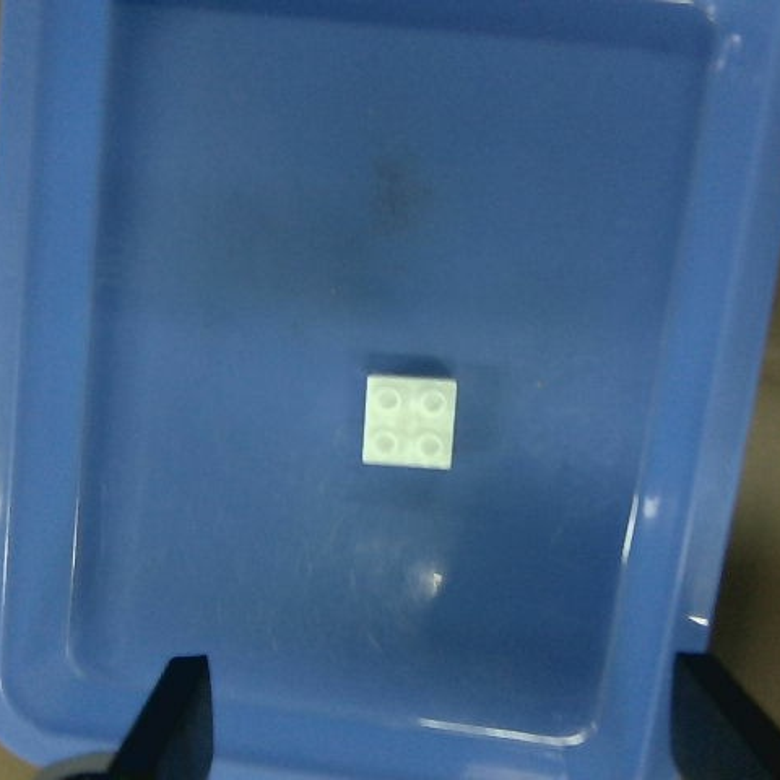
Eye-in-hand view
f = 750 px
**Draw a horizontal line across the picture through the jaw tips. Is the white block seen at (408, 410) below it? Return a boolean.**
false

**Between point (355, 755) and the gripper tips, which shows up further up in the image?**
the gripper tips

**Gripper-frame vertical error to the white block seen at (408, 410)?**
up by 39 mm

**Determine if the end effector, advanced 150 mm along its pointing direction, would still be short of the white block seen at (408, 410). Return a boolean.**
false

